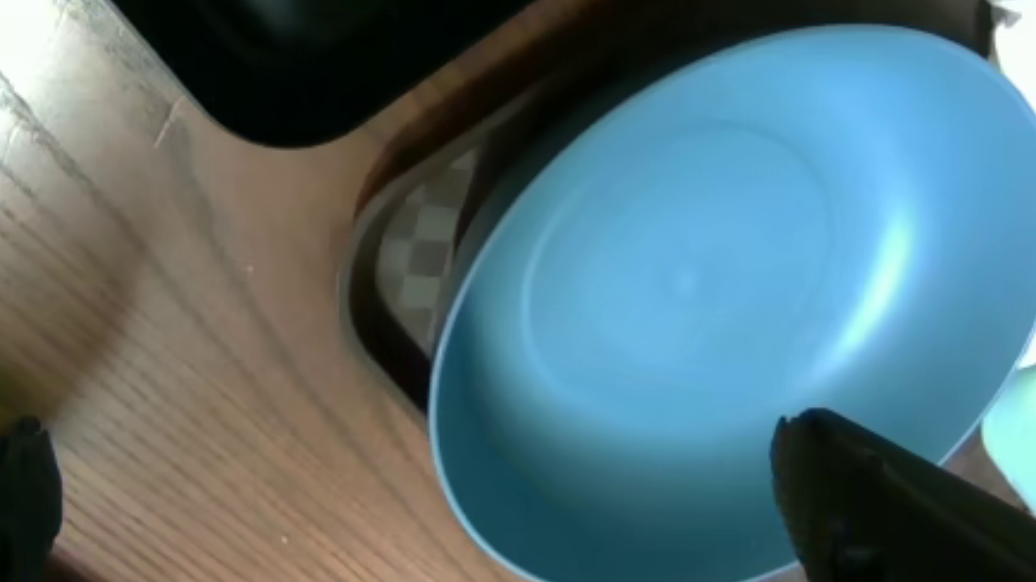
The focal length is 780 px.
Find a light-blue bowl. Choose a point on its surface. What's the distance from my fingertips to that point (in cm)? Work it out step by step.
Where the fingertips would meet: pixel (405, 456), depth ~ 9.5 cm
Light-blue bowl: pixel (769, 254), depth ~ 27.0 cm
Ahead = object depth - fingertip depth = 27.0 - 9.5 = 17.5 cm
Right of the fingertips ~ 12.6 cm
Down from the fingertips ~ -0.8 cm
Distance = sqrt(ahead**2 + right**2 + down**2) = sqrt(17.5**2 + 12.6**2 + (-0.8)**2) = 21.6 cm
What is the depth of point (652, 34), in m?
0.23
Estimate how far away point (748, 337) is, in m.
0.28
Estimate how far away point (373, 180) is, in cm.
23.4
